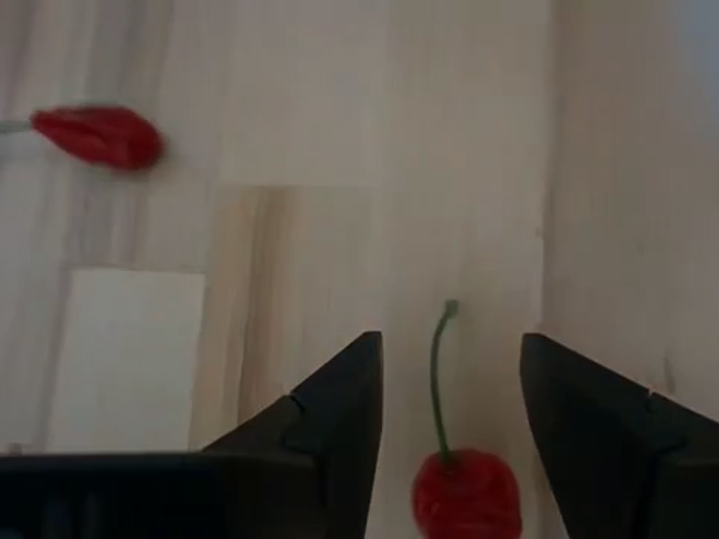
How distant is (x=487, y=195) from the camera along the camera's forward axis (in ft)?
0.427

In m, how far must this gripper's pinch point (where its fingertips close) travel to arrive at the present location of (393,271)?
0.034

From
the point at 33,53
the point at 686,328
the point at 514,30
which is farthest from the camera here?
the point at 33,53

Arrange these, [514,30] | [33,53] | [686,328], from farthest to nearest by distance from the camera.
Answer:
[33,53], [514,30], [686,328]

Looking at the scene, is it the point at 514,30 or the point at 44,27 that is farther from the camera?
the point at 44,27

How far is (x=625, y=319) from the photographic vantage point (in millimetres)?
118

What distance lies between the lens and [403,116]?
138 mm

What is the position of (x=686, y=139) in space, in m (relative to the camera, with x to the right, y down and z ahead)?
(0.087, -0.035, 0.121)

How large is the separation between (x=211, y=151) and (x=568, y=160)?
0.103 m

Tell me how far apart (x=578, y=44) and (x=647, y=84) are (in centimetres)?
2.2

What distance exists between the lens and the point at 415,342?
0.422 feet

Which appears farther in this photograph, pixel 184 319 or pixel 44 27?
pixel 44 27

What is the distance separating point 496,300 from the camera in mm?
126

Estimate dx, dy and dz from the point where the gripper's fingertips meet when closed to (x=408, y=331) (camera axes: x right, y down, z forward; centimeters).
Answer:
(-0.8, -0.3, 2.2)

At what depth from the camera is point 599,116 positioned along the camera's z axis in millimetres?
127

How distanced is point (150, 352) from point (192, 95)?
0.256ft

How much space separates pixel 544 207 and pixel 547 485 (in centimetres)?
7.2

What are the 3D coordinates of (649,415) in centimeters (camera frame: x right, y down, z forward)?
(4.0, 2.0, 6.3)

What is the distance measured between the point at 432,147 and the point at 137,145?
85 mm

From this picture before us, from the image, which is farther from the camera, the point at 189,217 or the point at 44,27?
the point at 44,27

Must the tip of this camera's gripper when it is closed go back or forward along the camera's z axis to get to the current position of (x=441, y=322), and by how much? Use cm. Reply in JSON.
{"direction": "forward", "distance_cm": 2.0}

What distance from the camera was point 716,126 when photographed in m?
0.120

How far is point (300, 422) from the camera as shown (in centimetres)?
6.7

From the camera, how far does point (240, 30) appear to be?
0.153 m

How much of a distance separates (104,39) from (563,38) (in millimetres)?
142

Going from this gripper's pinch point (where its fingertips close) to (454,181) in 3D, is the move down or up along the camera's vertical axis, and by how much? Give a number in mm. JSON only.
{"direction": "up", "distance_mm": 44}

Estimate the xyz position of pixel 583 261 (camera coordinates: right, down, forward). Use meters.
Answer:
(0.059, -0.002, 0.122)
